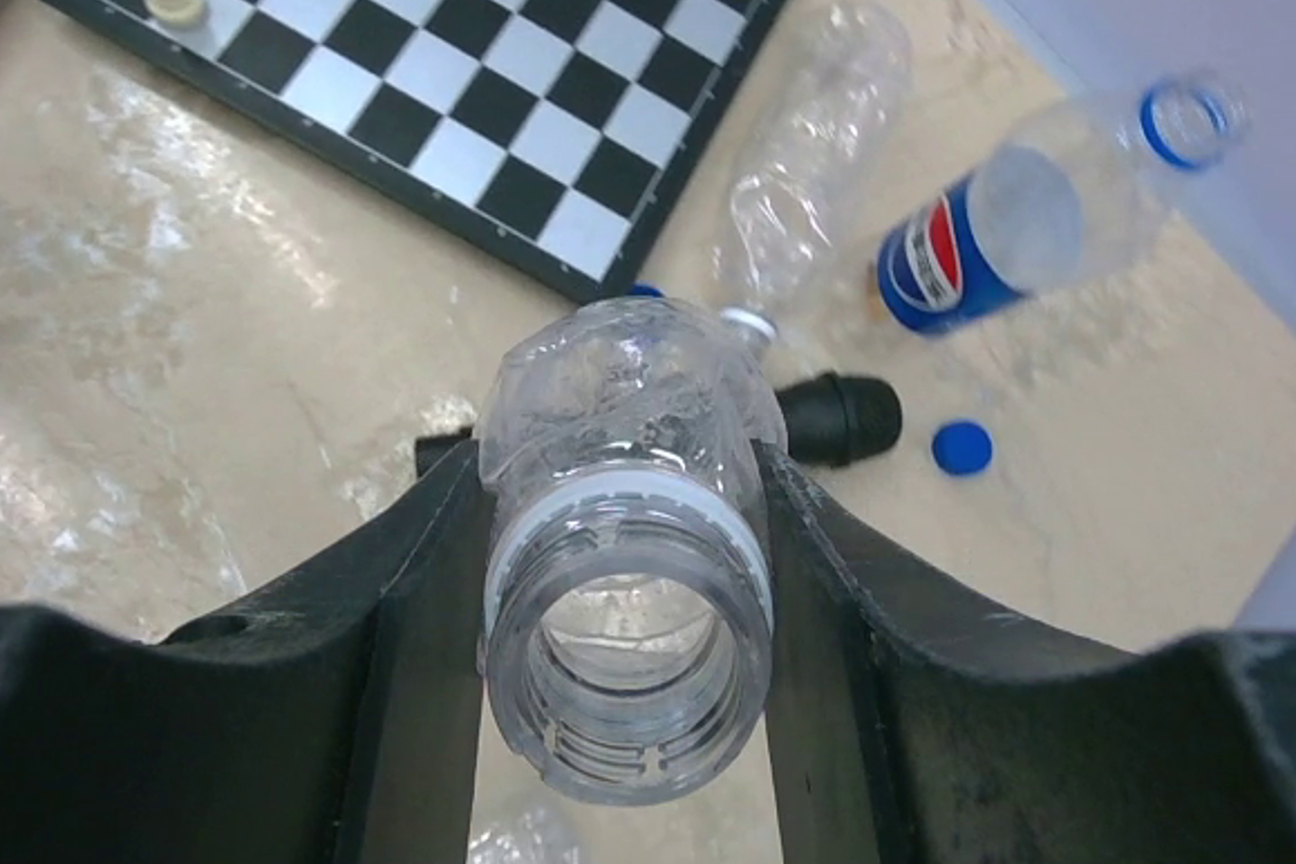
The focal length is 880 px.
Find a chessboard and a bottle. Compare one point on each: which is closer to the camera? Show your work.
Chessboard: pixel (439, 12), depth ≈ 44.8 cm
Bottle: pixel (1080, 186), depth ≈ 30.1 cm
Comparison: 30.1 < 44.8
Closer: bottle
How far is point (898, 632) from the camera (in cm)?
7.0
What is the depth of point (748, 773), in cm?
41.4
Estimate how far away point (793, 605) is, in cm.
10.7
